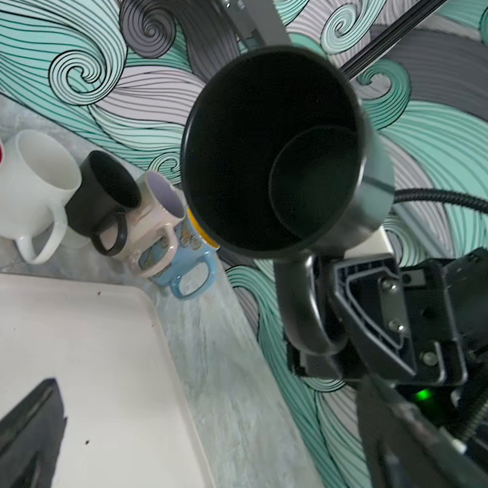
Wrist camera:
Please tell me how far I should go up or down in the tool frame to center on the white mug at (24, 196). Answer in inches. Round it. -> 3 down
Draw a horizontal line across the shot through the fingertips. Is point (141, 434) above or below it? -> below
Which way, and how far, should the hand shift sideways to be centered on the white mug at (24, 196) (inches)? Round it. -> 7 left
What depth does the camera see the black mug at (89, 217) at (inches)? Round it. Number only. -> 17
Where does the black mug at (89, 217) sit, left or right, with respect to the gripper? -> left
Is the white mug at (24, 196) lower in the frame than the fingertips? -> no
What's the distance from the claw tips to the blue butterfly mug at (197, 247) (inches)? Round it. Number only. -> 17
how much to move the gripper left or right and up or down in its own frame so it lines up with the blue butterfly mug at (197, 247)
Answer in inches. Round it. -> 1 left, then 8 down
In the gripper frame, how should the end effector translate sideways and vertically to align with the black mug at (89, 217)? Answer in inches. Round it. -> 6 left, then 5 down
